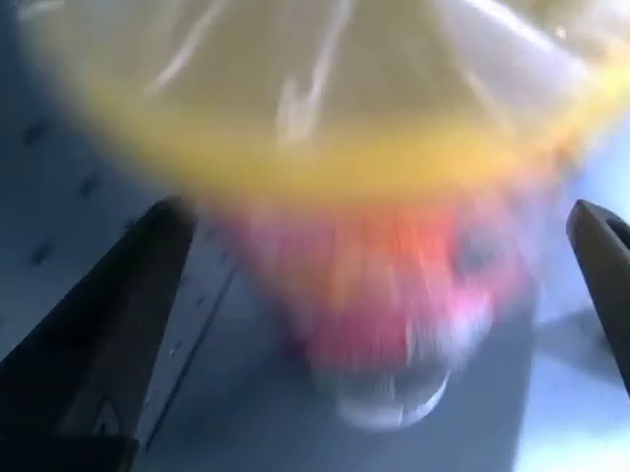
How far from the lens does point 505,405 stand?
0.678 ft

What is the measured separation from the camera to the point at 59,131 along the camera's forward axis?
0.427ft

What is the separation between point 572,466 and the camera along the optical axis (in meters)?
0.19

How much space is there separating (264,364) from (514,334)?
0.12 meters

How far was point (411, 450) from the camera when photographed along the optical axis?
0.20m

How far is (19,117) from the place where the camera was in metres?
0.12

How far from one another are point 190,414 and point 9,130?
153mm

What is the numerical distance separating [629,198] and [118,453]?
28.3 cm

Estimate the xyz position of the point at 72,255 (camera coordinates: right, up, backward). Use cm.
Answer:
(-7.3, -0.6, -14.8)

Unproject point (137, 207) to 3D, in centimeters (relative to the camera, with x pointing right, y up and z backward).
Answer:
(-6.1, 1.0, -16.8)

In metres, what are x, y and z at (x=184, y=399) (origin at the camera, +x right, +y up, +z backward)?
(-0.061, -0.078, -0.228)

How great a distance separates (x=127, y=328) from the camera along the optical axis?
0.09m

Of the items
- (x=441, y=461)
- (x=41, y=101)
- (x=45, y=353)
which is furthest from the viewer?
(x=441, y=461)

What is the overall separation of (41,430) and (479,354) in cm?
19.6

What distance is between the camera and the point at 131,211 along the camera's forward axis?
166 millimetres

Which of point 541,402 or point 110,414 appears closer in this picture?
point 110,414

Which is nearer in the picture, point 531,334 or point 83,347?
point 83,347

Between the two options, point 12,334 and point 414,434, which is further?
point 414,434

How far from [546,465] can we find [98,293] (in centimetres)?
19.2

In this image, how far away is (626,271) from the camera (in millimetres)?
94

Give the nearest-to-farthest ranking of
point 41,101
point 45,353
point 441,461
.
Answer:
point 45,353
point 41,101
point 441,461

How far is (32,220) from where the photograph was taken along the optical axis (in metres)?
0.13
